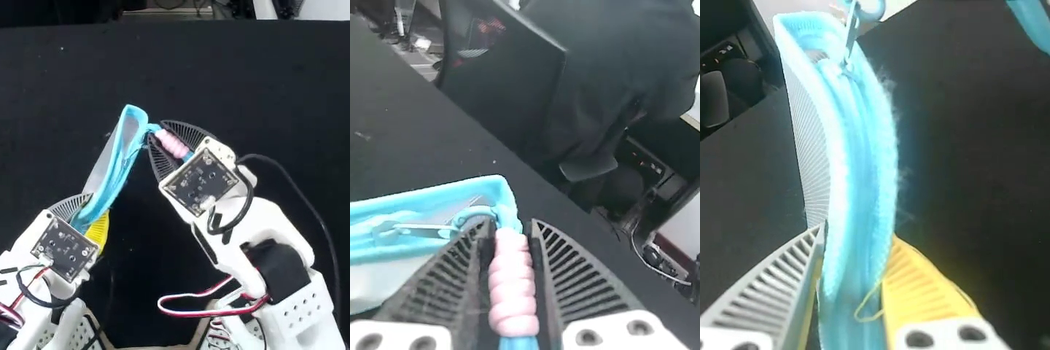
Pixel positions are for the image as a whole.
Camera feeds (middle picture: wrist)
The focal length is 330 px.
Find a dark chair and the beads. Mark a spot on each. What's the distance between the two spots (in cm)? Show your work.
Dark chair: at (503, 73), depth ≈ 67.1 cm
Beads: at (510, 281), depth ≈ 11.3 cm
Gap across the image ≈ 24.2 cm
Depth gap = 67.1 - 11.3 = 55.8 cm
Straight-line distance = √(gap across the image² + depth gap²) = √(24.2² + 55.8²) = 60.8 cm
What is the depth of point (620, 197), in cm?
129.2
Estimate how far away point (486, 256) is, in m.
0.115
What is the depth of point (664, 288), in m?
0.456
